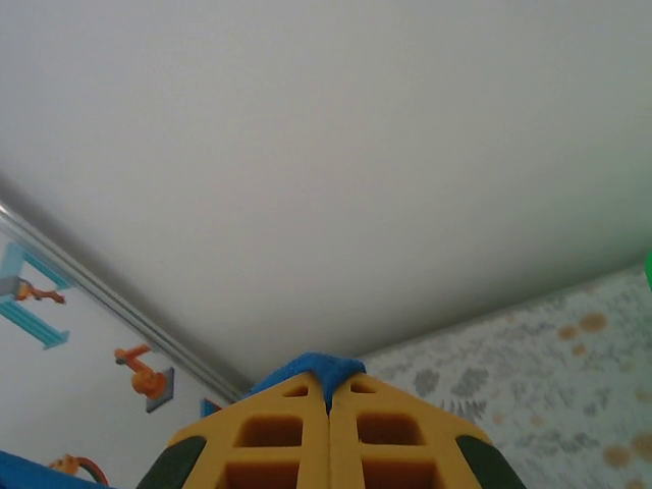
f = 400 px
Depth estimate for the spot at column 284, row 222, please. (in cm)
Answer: 77.4 centimeters
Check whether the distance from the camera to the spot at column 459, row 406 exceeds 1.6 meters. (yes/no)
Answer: no
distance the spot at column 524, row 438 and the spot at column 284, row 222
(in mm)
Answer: 530 millimeters
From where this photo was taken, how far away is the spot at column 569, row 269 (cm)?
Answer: 71.6 centimeters
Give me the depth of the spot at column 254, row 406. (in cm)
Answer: 7.3 centimeters
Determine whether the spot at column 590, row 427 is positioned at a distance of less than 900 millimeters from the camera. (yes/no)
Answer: yes
